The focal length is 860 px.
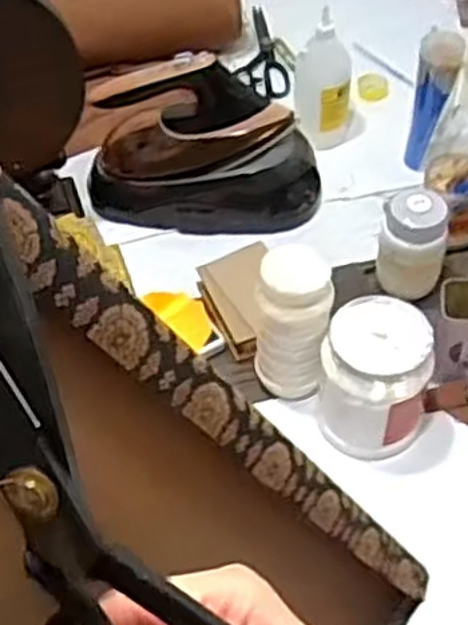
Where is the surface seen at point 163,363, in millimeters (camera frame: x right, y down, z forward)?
(-24, 17, 292)

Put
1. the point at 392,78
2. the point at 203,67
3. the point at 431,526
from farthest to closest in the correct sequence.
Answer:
the point at 392,78 → the point at 203,67 → the point at 431,526

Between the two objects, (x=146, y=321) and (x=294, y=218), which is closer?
(x=146, y=321)

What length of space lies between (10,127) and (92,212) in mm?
201

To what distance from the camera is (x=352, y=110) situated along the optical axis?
1.290 metres

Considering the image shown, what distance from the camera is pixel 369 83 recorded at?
1.354 m

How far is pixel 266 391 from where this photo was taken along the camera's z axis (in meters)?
0.960

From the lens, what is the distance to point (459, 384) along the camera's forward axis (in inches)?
37.58

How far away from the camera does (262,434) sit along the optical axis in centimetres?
34.2

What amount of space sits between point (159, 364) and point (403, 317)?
0.613 meters

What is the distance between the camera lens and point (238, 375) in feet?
3.215

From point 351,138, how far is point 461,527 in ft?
2.025

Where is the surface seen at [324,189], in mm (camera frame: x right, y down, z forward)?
(126, -171, 1214)

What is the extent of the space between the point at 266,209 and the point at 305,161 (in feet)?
0.258

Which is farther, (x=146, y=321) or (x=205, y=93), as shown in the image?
(x=205, y=93)

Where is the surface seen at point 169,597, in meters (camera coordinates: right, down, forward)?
(-0.018, 0.080, 0.237)

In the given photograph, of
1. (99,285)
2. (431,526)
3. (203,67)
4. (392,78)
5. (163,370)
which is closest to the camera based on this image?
(99,285)

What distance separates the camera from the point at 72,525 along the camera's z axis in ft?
0.758

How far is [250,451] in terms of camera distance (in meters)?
0.338

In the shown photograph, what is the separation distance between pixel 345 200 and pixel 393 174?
0.075m

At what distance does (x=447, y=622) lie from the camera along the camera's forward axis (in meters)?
0.776

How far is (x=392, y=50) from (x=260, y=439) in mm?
1193
